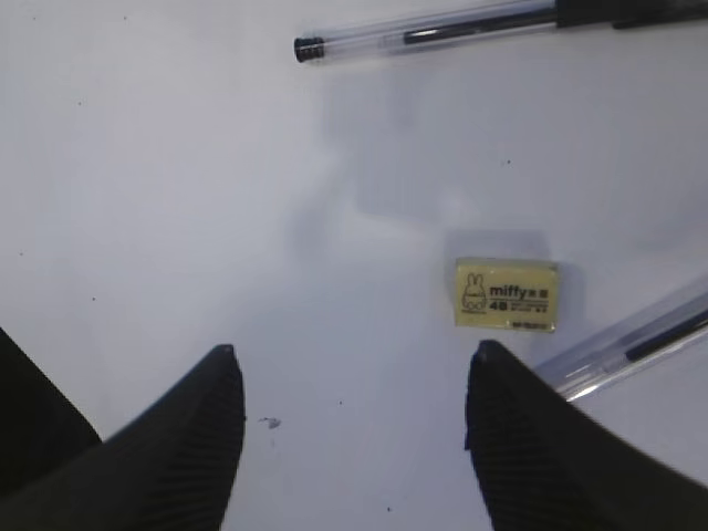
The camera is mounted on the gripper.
**Question:** Suppose the image is cut down the middle and the two halves trade places. Would the yellow eraser then sit in the left-hand half?
**Answer:** yes

**Question:** Would a small pan to the left move the yellow eraser closer to the edge of the picture?
**Answer:** yes

